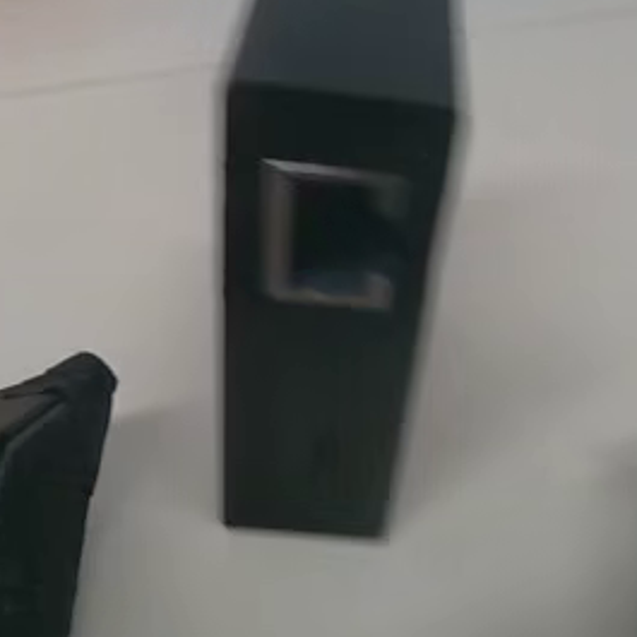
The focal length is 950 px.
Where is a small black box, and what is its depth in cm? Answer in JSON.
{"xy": [342, 90], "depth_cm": 7.3}
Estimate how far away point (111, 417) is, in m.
0.115
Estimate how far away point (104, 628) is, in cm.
9.7
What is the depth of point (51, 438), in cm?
8.4
